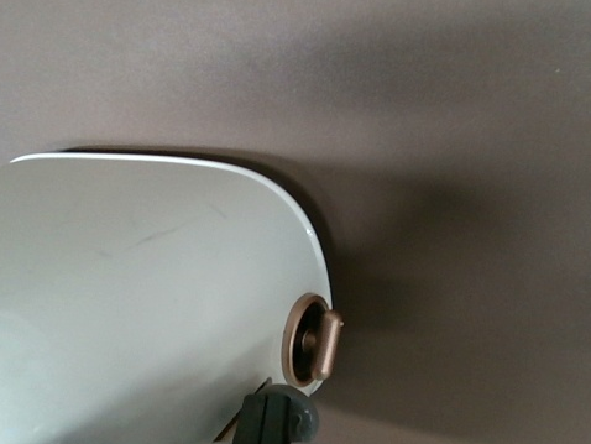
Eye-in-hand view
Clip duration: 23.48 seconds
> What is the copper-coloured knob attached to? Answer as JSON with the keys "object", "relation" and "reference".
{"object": "copper-coloured knob", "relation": "on", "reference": "white object with a rounded corner"}
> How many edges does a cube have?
12 edges
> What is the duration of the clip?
23.48 seconds
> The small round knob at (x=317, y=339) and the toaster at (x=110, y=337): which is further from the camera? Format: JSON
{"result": "small round knob"}
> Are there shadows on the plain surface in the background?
Yes, there are.
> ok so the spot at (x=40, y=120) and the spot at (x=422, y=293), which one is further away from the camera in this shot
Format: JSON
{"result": "spot at (x=40, y=120)"}
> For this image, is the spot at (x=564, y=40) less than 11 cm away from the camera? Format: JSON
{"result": false}
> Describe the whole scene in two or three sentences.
A smooth white object with a rounded corner fills the lower left of the view, with a copper-brown knob on its right side. Behind it is a plain brownish surface with soft, dark shadows. A dark piece, probably part of the gripper, pokes in at the bottom edge.
